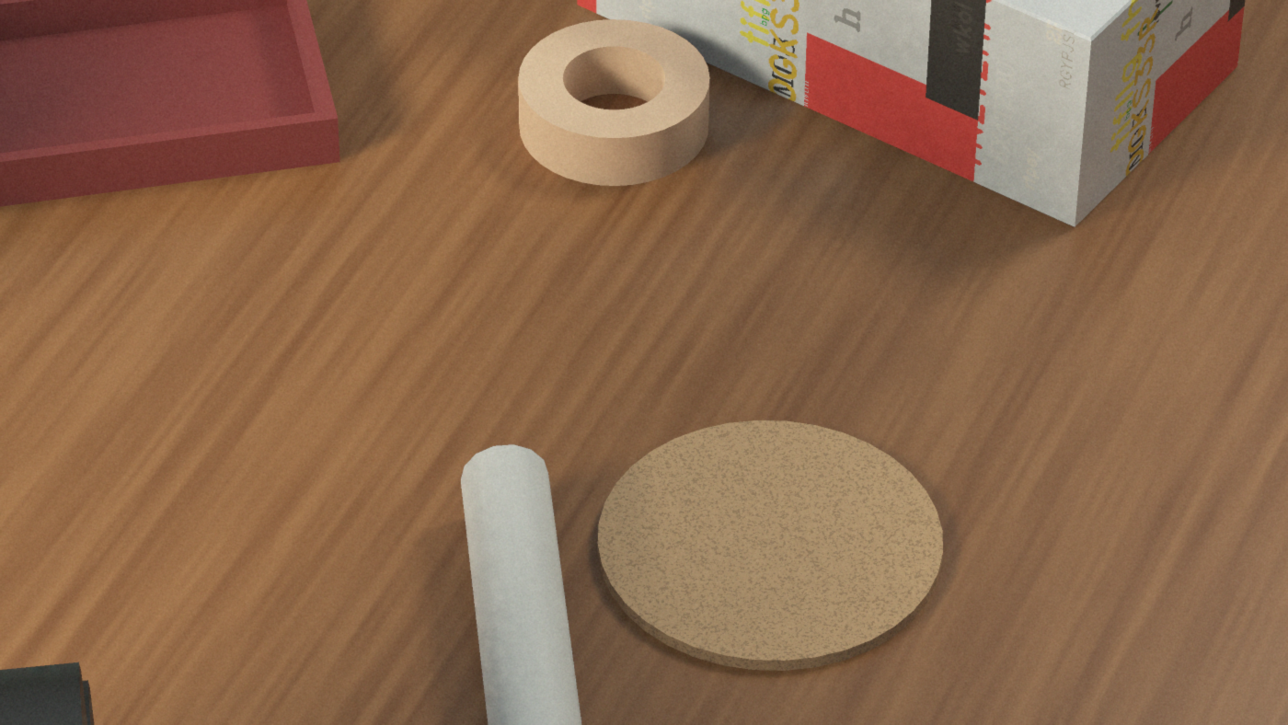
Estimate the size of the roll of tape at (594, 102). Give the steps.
Physical span ~ 5.9 cm
Edges: (519, 102), (708, 102)
Span in pixels = 708 - 519 = 189 px
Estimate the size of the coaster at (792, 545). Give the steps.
Physical span ~ 9.7 cm
Edges: (598, 545), (942, 545)
Span in pixels = 942 - 598 = 344 px
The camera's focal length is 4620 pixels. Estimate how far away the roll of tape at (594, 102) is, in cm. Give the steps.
Depth = focal length * physical span / span in pixels = 4620 * 5.9 / 189 = 144.2 cm
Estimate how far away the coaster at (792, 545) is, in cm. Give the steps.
Depth = focal length * physical span / span in pixels = 4620 * 9.7 / 344 = 130.3 cm
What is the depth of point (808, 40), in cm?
144.0
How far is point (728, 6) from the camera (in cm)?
145.4
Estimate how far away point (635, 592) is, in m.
1.290
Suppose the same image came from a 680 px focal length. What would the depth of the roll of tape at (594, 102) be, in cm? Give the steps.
Depth = focal length * physical span / span in pixels = 680 * 5.9 / 189 = 21.2 cm
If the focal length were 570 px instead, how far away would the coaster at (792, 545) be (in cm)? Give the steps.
Depth = focal length * physical span / span in pixels = 570 * 9.7 / 344 = 16.1 cm
